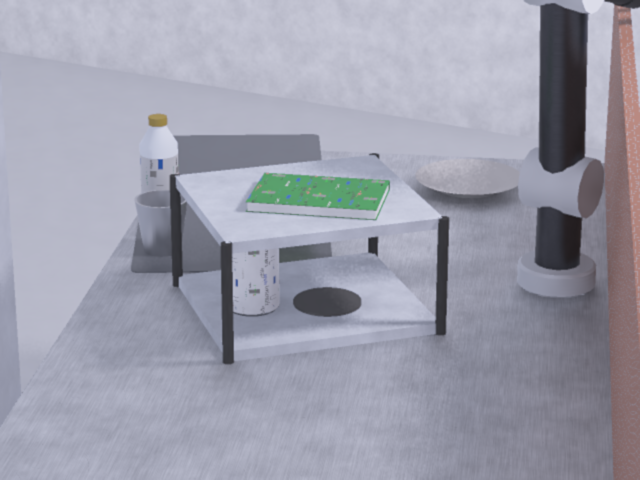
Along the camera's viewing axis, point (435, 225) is 8.0 feet out.
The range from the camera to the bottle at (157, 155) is 9.5 feet.
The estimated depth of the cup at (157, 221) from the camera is 9.0 feet.
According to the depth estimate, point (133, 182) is 16.0 feet from the camera.
